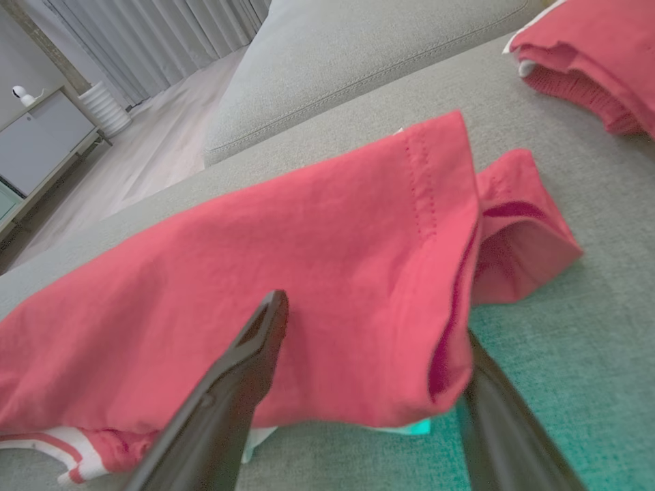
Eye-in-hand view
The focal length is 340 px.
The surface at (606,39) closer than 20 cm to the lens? yes
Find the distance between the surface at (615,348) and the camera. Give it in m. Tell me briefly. The surface at (615,348) is at a depth of 0.091 m.
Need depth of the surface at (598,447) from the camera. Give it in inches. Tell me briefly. The distance from the camera to the surface at (598,447) is 3.1 in.
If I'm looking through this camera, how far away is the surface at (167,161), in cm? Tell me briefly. Looking through the camera, the surface at (167,161) is about 179.6 cm away.
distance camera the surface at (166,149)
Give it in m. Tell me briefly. The surface at (166,149) appears at a camera distance of 1.971 m.
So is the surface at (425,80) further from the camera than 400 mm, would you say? no
